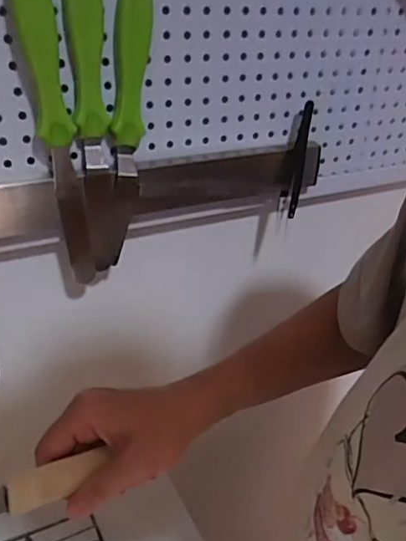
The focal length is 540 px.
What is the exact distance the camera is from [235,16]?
458 millimetres

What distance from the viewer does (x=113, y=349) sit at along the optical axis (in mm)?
588

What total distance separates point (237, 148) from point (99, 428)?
0.28 meters

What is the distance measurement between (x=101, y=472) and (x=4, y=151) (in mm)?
242

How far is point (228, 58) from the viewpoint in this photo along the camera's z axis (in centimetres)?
47.0

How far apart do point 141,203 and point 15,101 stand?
11.7cm

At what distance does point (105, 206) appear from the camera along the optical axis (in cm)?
46.8

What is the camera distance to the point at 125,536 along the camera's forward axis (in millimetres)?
558

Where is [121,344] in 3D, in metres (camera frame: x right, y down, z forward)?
(-0.085, 0.083, 0.592)

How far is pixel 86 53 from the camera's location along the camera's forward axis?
41.1 cm

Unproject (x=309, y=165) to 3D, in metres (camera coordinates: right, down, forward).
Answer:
(0.103, -0.096, 0.526)

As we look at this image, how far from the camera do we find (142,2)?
42.3 cm

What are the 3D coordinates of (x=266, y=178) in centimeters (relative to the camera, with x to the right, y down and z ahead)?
(6.1, -8.0, 51.1)

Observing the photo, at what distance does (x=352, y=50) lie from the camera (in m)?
0.51

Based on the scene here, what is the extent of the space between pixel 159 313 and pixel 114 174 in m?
0.19

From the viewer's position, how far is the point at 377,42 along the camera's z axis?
52.0 cm

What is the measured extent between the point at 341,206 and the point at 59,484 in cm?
42.8

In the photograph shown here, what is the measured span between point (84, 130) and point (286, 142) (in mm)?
192
